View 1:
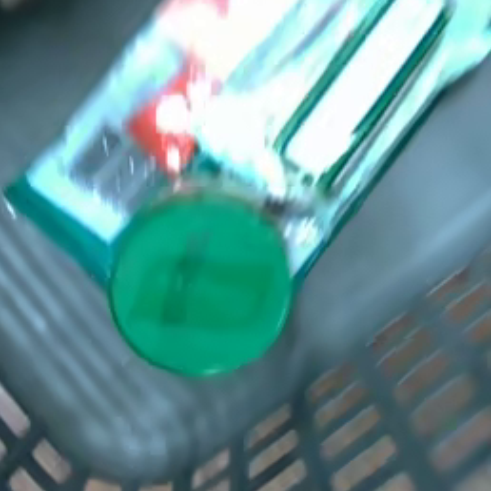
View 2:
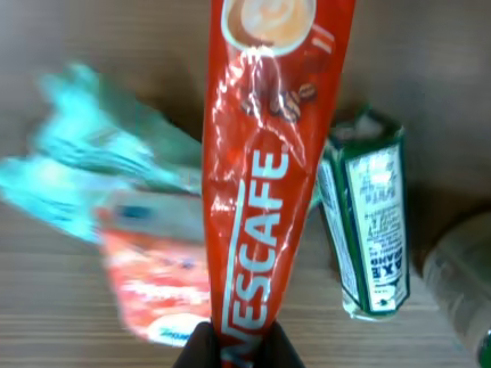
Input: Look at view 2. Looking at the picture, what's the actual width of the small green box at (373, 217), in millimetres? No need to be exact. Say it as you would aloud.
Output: thirty-five millimetres
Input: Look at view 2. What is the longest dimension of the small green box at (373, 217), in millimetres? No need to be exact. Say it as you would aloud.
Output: one hundred five millimetres
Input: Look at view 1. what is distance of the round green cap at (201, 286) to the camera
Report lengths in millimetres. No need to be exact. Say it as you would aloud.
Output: two hundred seventeen millimetres
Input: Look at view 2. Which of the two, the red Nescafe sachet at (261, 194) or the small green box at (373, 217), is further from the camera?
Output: the small green box
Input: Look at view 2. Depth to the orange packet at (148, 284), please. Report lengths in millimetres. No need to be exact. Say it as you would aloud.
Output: one hundred forty-four millimetres
